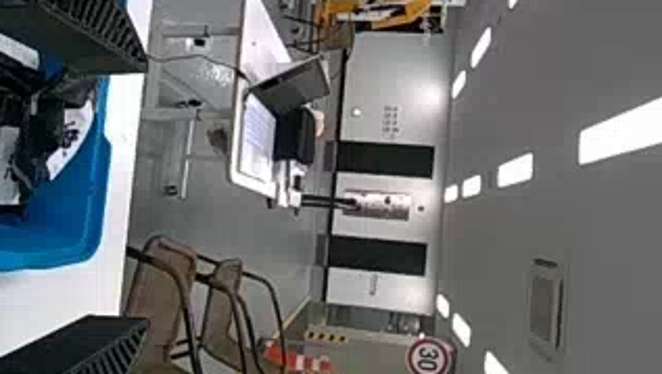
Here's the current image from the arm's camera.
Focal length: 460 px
I want to know how far point (234, 247) is from the camera. In meters, please. 3.85
is point (623, 364) more distant from the lens than point (49, 318) Yep.
Given 20 metres, is point (393, 124) nearer the camera than that? Yep.
